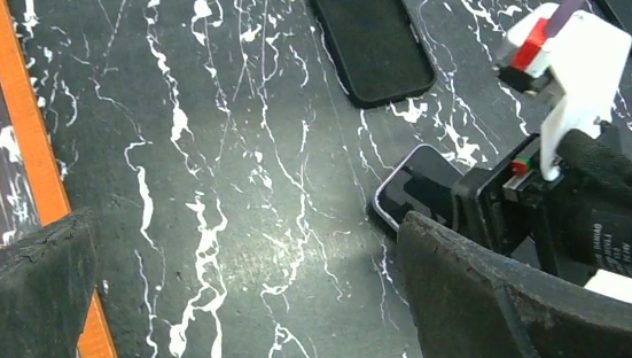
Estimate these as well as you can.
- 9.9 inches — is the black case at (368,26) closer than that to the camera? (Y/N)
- N
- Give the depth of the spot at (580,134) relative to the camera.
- 9.8 inches, roughly.
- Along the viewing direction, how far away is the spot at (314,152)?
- Roughly 15.6 inches.
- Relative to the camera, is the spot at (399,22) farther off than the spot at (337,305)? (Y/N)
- Y
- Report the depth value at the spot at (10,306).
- 3.6 inches, roughly.
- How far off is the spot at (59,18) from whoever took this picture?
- Somewhere near 15.4 inches.
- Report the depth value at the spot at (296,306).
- About 14.1 inches from the camera.
